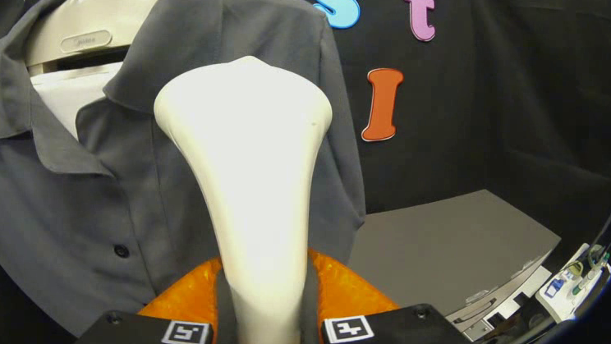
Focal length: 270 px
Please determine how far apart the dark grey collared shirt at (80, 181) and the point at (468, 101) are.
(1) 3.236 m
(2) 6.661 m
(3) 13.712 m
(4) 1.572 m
(4)

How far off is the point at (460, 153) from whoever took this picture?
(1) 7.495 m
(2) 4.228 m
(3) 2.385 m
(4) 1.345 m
(4)

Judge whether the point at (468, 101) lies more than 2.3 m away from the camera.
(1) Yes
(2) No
(2)

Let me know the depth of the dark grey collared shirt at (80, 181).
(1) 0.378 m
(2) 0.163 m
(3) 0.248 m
(2)

